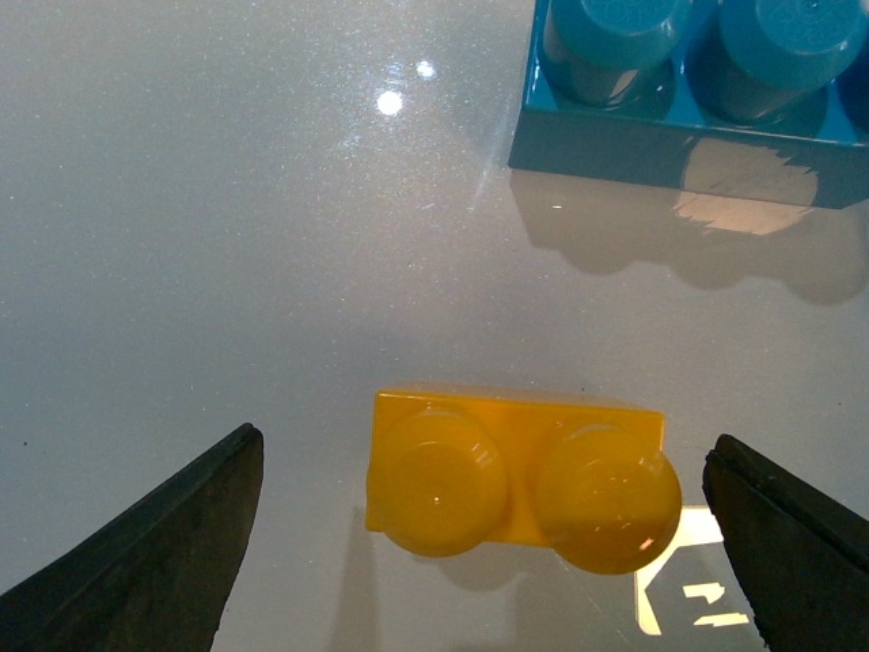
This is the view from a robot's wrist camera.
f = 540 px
fingertips → the yellow block seen at [568, 474] ... 1.7 cm
